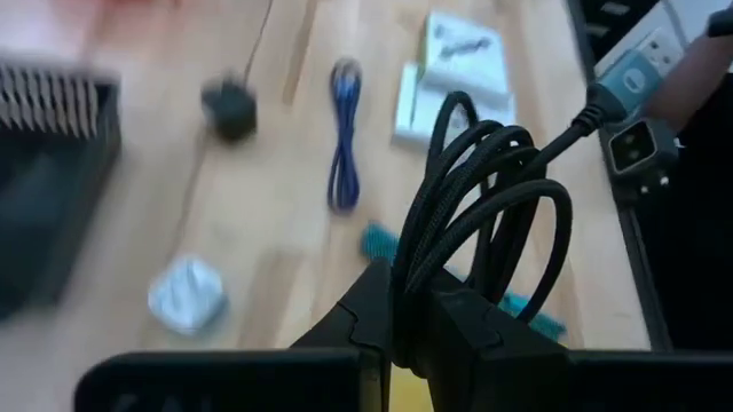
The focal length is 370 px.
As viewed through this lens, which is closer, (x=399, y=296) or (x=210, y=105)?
(x=399, y=296)

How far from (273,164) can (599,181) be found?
12.70 inches

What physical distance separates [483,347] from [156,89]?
1.108 feet

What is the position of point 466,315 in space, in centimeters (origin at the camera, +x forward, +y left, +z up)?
(7.0, -1.8, -2.0)

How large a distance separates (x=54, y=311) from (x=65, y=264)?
0.093 ft

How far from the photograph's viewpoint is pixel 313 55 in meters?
0.363

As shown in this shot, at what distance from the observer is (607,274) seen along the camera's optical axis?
1.077 feet

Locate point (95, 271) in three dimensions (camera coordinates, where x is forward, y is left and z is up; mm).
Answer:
(236, 176, -40)

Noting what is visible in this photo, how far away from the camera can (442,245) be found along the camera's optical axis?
87 mm

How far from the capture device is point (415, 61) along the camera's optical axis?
392mm

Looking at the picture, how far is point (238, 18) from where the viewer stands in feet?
1.188

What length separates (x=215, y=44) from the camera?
34.2 cm

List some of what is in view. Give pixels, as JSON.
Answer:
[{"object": "black coiled cable", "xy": [493, 196]}]

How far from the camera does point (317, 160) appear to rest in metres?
0.311

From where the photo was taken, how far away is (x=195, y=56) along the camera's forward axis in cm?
33.0

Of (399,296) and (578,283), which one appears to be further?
(578,283)

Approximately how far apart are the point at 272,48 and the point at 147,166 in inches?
6.43
